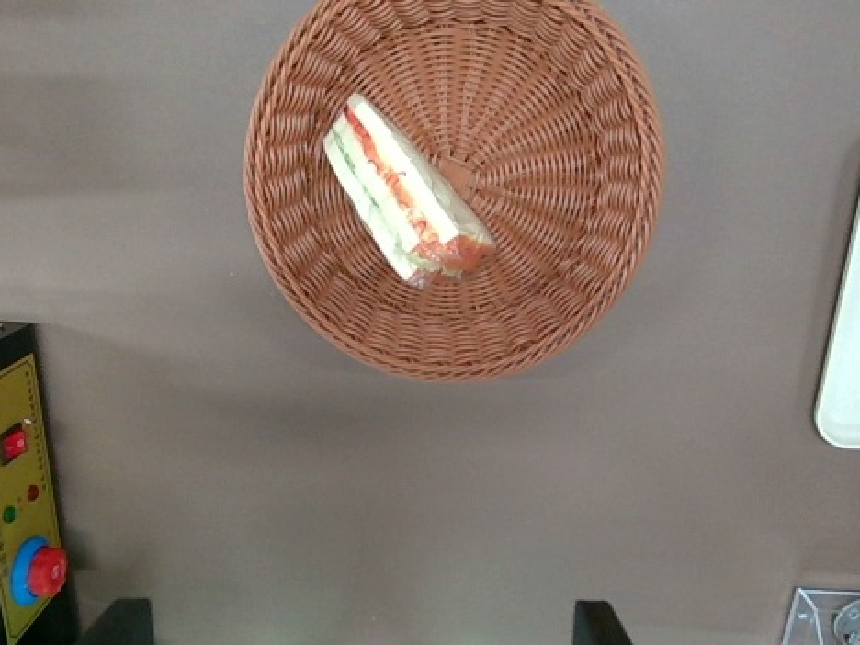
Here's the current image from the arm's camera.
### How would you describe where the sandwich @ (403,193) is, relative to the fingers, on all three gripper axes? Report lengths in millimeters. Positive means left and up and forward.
(-2, +123, +319)

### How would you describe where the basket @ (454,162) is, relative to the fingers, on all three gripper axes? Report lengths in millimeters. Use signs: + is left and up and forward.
(-39, +152, +392)

